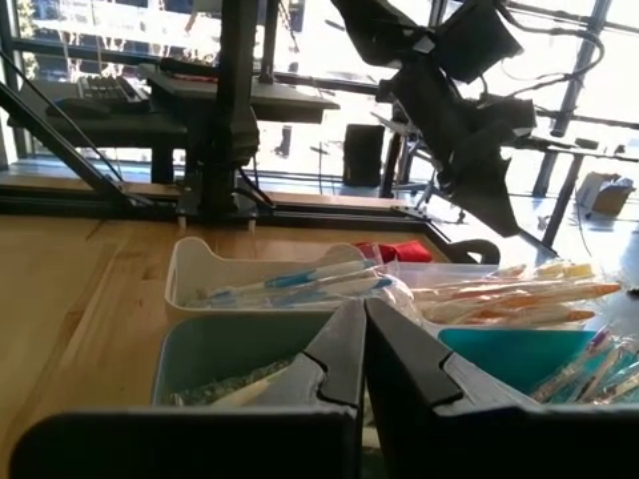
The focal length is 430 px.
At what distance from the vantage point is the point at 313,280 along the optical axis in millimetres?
416

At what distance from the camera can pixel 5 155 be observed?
302.3cm

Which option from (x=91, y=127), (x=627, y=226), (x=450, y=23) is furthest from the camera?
(x=627, y=226)

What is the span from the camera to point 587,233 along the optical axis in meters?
3.50

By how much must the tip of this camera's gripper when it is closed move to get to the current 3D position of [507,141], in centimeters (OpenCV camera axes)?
(15.1, -10.3, 25.9)

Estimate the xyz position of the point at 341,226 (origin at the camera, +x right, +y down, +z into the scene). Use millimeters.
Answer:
(39, -22, 742)

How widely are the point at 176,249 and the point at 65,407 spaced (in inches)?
6.25

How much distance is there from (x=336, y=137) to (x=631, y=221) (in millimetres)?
2955

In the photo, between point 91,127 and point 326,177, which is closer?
point 91,127

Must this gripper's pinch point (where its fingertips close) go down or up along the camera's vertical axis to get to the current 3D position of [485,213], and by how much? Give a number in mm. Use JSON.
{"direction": "up", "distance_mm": 45}

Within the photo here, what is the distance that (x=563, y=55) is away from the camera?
134.79 inches

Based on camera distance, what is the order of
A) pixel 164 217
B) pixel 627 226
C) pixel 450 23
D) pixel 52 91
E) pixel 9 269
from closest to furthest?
pixel 450 23
pixel 9 269
pixel 164 217
pixel 52 91
pixel 627 226

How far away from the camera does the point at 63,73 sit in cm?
314.8

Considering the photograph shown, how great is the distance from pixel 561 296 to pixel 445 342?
145 mm

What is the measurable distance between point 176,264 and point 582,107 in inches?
175.52

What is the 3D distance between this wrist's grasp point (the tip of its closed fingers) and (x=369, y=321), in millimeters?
21

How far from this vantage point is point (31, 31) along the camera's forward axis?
3.02 m

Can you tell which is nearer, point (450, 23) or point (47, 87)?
point (450, 23)

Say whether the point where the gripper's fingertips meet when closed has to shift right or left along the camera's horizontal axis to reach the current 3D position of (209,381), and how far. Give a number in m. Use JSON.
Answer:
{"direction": "left", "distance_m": 0.097}

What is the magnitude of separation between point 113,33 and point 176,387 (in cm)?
351.2

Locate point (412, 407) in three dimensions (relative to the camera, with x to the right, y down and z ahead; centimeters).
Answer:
(1.4, 2.6, 6.6)

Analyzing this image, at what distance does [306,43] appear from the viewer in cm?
326.8

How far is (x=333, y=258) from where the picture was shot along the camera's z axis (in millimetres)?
450

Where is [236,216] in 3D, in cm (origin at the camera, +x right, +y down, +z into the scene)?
(-13.0, -3.7, 68.2)

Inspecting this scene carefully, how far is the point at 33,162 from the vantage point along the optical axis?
3119 mm

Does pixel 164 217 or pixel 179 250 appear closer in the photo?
pixel 179 250

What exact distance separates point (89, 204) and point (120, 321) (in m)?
0.29
